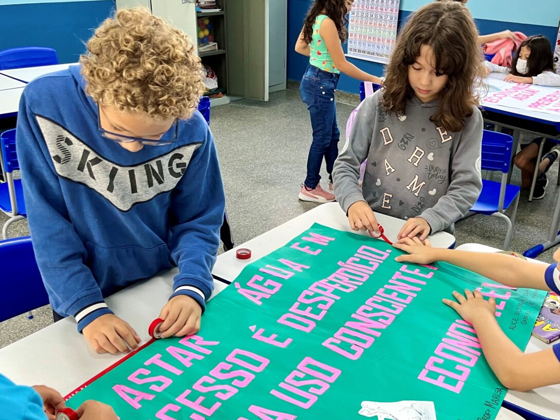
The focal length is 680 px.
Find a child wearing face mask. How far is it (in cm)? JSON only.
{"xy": [538, 74], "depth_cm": 376.6}
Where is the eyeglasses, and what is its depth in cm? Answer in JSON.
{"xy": [136, 138], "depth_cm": 131.2}
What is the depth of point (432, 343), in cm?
132.9
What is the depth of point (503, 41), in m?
4.221
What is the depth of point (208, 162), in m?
1.514
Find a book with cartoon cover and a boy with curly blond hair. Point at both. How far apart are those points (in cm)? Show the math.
Book with cartoon cover: pixel (558, 318), depth ~ 143.2 cm
Boy with curly blond hair: pixel (122, 176), depth ~ 139.8 cm
Difference in the image plane ~ 95.7 cm
Depth difference = 143.2 - 139.8 = 3.4 cm
Total distance = sqrt(difference in the image plane**2 + depth difference**2) = sqrt(95.7**2 + 3.4**2) = 95.8 cm
